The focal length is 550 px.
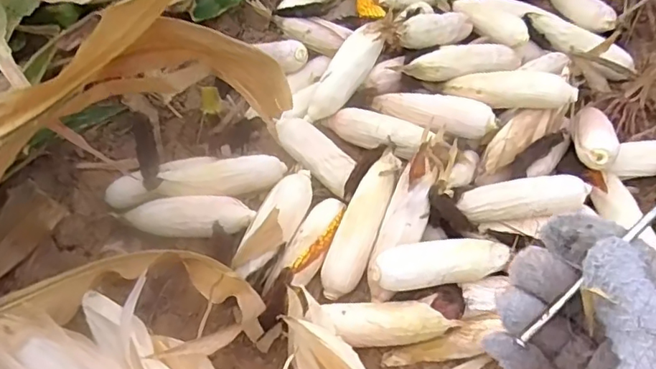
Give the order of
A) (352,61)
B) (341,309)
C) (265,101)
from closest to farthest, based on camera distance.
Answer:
1. (265,101)
2. (341,309)
3. (352,61)

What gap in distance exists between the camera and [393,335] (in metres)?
0.717

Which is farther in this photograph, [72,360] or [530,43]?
[530,43]

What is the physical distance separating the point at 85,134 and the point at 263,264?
42.5 centimetres

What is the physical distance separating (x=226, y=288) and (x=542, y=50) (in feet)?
2.433

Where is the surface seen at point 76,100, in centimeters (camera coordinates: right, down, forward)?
(-28.3, -9.5, 62.3)

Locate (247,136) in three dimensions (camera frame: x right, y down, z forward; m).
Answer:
(-0.137, -0.083, 0.949)

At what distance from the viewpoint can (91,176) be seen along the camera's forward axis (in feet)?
2.999

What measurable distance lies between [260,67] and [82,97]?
204 millimetres

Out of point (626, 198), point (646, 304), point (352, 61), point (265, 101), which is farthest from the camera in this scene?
point (352, 61)

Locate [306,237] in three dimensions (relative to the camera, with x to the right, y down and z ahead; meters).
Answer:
(-0.030, 0.076, 0.787)

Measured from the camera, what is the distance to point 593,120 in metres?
0.859

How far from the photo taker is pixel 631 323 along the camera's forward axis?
228 millimetres

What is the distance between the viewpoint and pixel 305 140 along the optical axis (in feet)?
2.909

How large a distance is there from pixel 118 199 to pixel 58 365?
0.302 meters

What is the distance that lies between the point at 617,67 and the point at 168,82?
2.473 ft

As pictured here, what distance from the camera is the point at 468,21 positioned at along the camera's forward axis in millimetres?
1034

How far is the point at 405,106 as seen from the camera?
0.890m

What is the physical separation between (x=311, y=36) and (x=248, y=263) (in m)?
0.438

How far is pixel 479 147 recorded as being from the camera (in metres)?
0.928

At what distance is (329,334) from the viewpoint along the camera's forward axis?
650 millimetres

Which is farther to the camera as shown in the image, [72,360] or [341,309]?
[341,309]
